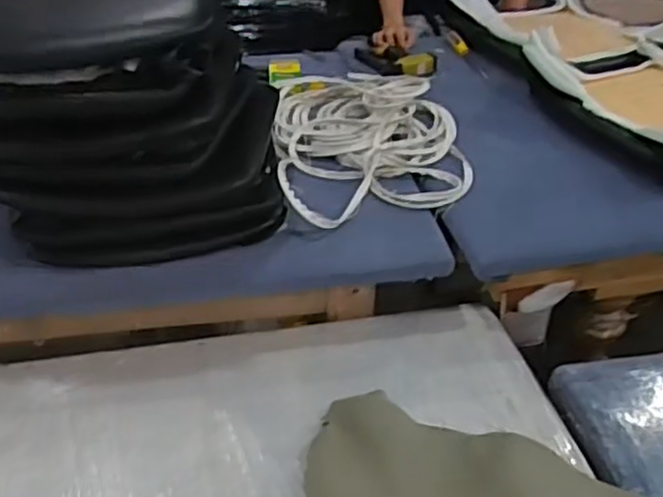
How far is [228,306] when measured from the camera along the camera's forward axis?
122.0 centimetres

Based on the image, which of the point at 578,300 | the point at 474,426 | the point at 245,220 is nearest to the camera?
the point at 474,426

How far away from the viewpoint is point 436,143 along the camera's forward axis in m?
1.378

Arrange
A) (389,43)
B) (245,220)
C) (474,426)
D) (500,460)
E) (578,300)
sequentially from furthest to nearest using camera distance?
(389,43) → (578,300) → (245,220) → (474,426) → (500,460)

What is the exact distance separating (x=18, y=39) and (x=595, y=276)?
0.963 m

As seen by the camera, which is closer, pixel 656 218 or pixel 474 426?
pixel 474 426

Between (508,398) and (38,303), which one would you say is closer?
(508,398)

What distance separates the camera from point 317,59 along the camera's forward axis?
5.572 ft

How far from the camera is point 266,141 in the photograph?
1.148m

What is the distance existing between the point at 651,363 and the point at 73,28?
0.996 m

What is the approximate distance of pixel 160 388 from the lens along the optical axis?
3.554ft

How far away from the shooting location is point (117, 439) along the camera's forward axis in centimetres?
100.0

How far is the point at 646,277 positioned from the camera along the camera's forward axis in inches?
49.02

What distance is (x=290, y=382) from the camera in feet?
3.564

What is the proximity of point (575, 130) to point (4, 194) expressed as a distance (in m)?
1.015

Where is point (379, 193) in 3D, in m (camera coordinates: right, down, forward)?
(0.084, -0.097, 1.266)

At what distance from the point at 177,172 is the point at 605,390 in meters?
0.708

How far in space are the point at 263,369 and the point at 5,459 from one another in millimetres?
399

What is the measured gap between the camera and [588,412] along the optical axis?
104.3 cm

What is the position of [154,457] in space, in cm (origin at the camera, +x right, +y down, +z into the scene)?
(-25.4, 29.9, 98.2)

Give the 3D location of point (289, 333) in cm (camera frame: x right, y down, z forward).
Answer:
(-7.1, 14.2, 116.9)

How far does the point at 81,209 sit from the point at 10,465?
38.1 centimetres
